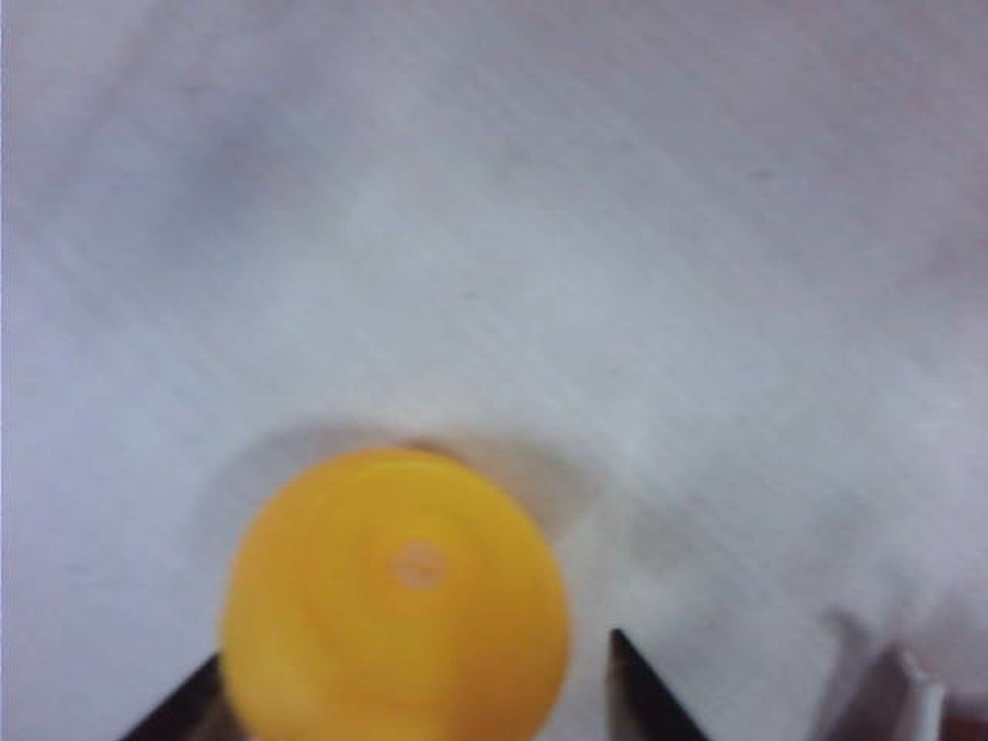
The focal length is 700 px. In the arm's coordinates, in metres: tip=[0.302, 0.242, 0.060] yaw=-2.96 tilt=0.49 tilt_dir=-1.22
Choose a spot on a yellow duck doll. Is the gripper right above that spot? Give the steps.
Yellow duck doll: pixel (397, 593)
Where the gripper would land: (437, 641)
Error right in the picture ≈ -0.004 m
Error up in the picture ≈ 0.009 m
Picture right, in the arm's axes = (cos(yaw), sin(yaw)) = (cos(-2.96), sin(-2.96)) = (-0.984, -0.181)
Picture up, in the arm's axes = (-sin(yaw), cos(yaw)) = (0.181, -0.984)
Move = error right × picture right + error up × picture up = -0.004 × (-0.984, -0.181) + 0.009 × (0.181, -0.984) = (0.006, -0.008) m
Target = tip + move = (0.302, 0.242) + (0.006, -0.008) = (0.308, 0.234) m
Length of the move = √(0.006² + (-0.008)²) = 0.010 m
Lined up (within 0.02 m)? 0.010 < 0.02, so yes
